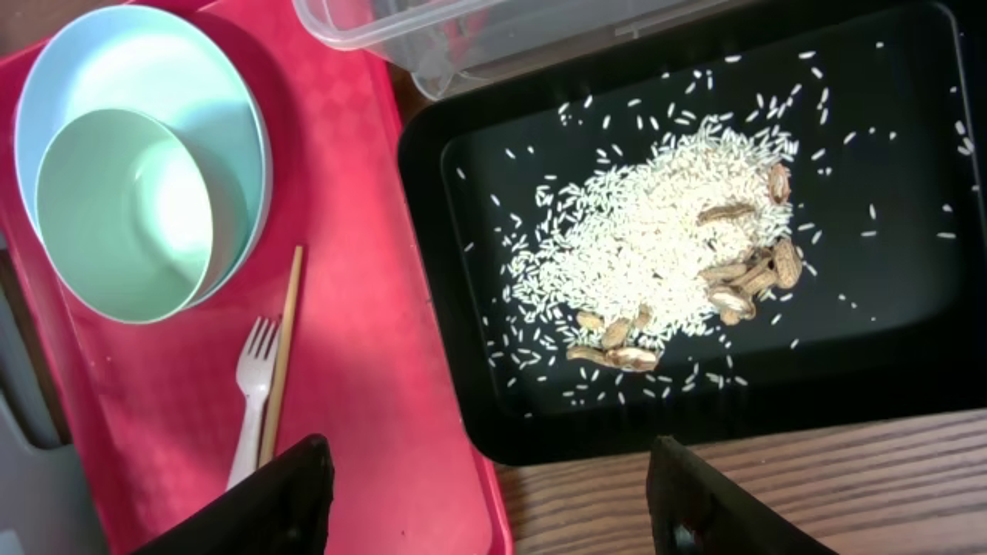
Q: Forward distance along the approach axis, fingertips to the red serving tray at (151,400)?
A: 20.7 centimeters
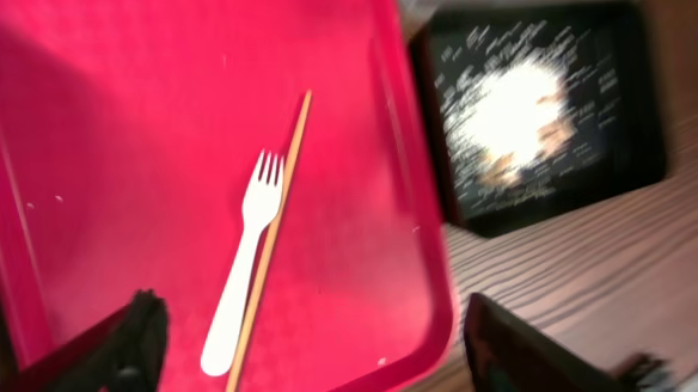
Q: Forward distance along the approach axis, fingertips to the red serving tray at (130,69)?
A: 19.0 centimeters
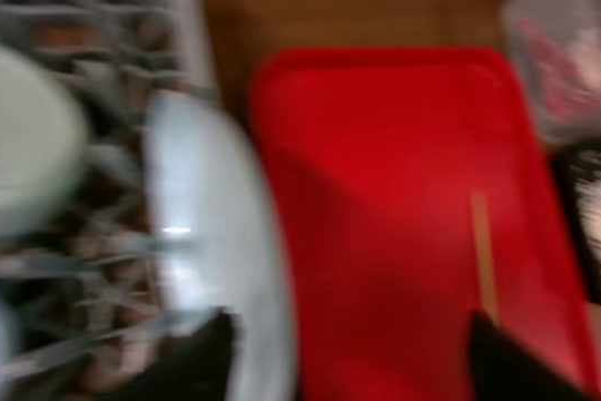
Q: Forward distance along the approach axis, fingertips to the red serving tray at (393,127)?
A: 28.9 centimeters
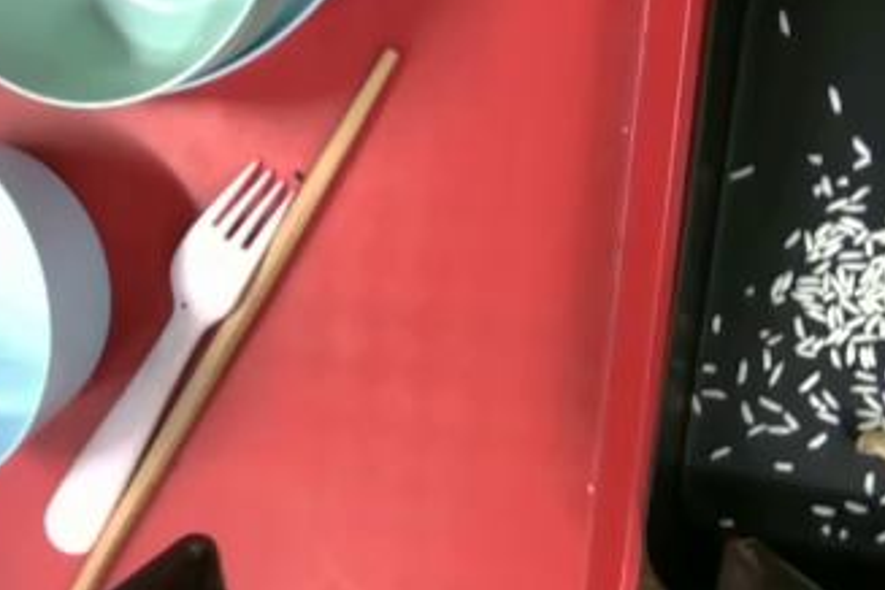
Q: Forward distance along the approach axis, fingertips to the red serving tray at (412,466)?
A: 15.4 centimeters
